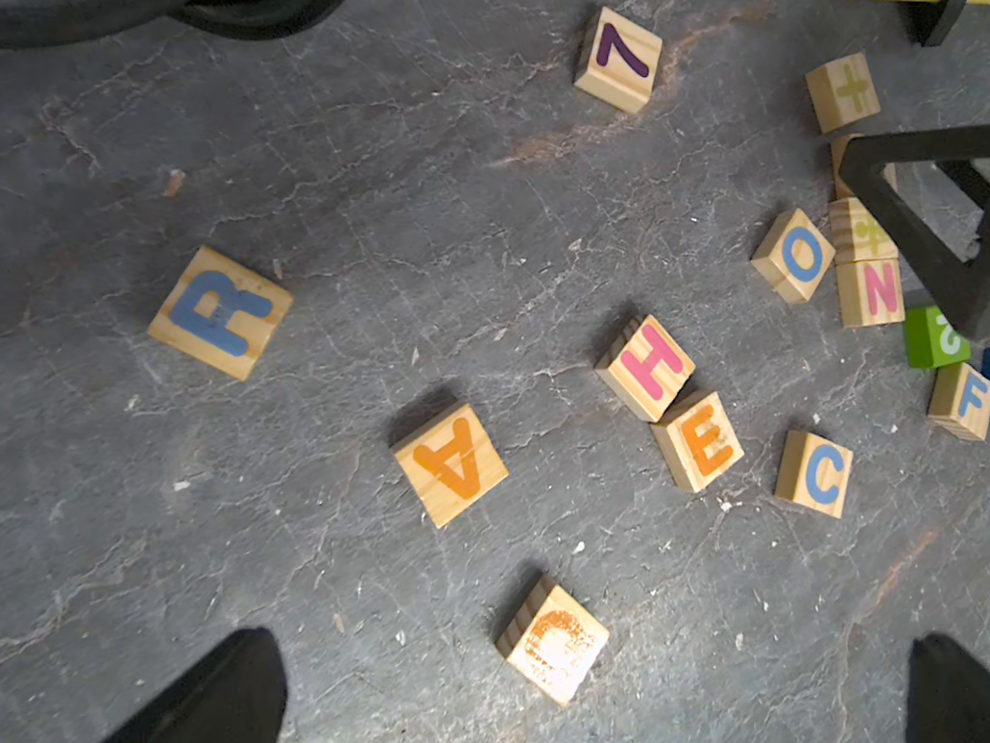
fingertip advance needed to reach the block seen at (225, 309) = 11.4 centimetres
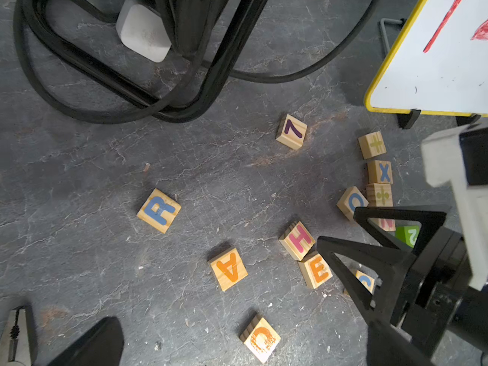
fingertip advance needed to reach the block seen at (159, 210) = 13.9 centimetres
